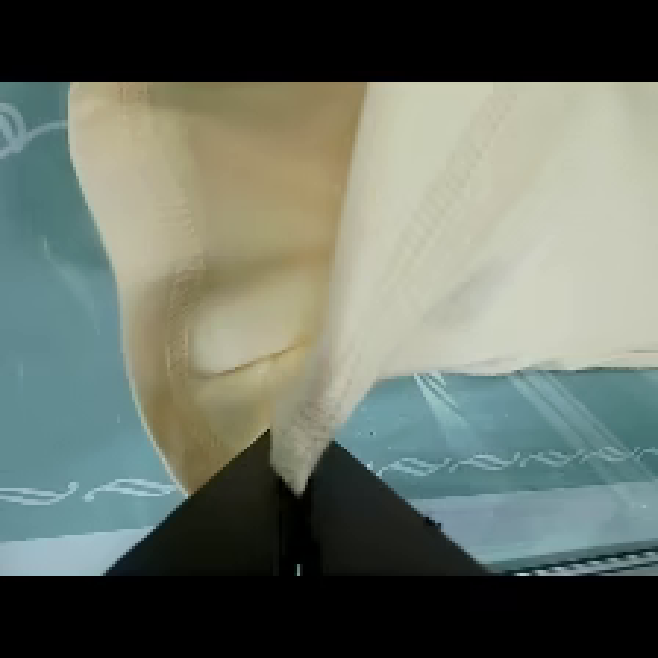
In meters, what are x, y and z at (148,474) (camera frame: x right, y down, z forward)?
(-0.050, 0.043, 0.223)

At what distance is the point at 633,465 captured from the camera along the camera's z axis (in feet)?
1.09

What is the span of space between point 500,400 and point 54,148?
182 millimetres

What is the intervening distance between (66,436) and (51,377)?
22mm

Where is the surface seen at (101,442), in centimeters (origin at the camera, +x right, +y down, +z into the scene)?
(-6.1, 3.0, 21.0)

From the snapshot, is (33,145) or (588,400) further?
(588,400)

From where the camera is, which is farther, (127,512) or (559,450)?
(559,450)

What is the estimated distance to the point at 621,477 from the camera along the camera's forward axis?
333 millimetres

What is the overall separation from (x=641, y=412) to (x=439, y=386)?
0.381 ft

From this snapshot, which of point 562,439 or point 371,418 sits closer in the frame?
point 371,418

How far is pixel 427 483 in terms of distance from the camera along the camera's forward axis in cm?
28.0

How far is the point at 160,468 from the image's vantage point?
22.4 cm

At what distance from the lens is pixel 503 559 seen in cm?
33.8

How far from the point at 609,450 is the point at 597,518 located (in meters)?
0.05

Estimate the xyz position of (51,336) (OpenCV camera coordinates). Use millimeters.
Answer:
(-66, -1, 184)

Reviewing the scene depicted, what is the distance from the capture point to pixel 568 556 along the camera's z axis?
361 millimetres

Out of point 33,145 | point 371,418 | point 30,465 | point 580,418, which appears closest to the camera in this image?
point 33,145

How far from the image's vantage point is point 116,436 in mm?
210

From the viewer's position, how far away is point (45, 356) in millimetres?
187

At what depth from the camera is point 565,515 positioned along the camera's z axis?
13.20 inches

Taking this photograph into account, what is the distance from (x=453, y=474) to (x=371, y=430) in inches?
2.11

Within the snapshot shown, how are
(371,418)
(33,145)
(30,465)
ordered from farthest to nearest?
(371,418)
(30,465)
(33,145)

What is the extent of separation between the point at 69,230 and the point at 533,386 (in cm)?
18.0
